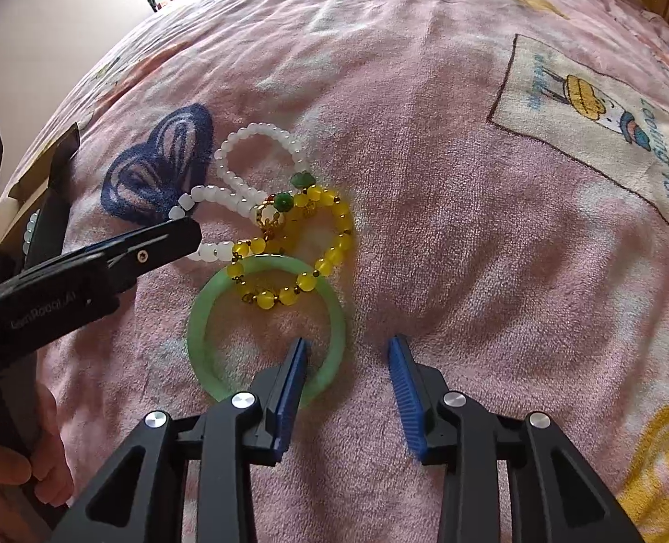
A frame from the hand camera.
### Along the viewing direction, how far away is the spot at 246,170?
16.3 centimeters.

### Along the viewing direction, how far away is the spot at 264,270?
13.2 centimeters.

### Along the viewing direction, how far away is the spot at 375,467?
9.4 centimeters.

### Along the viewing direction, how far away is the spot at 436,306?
11.0 centimeters.

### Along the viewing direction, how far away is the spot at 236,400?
7.6 centimeters.

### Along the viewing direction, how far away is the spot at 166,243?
11.8 centimeters.

